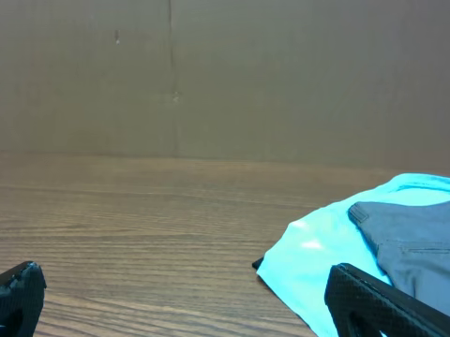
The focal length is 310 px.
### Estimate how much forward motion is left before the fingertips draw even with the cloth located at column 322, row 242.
23.0 cm

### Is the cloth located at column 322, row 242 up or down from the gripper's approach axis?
down

